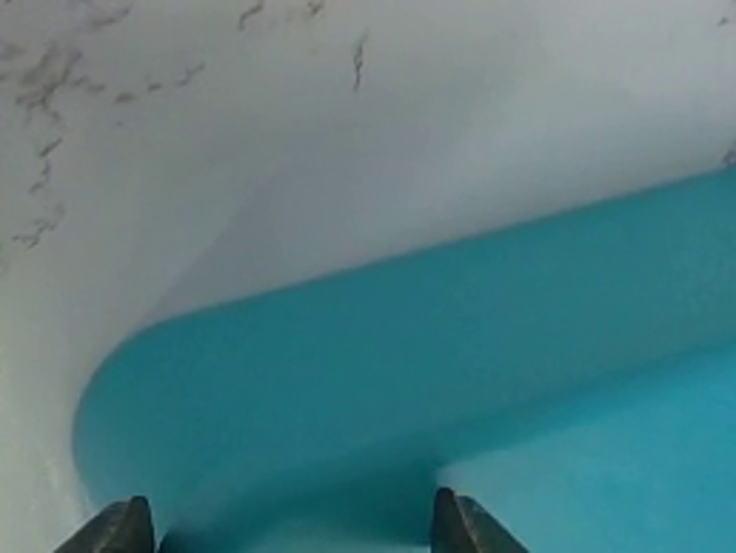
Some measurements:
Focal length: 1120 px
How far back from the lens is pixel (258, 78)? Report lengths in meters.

0.184 meters

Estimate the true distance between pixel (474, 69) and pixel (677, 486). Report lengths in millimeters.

81 millimeters

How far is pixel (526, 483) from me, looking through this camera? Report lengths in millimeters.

158 millimeters

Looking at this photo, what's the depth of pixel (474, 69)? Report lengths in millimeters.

204 millimeters

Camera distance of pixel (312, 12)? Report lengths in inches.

7.3 inches

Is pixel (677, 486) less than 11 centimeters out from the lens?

No

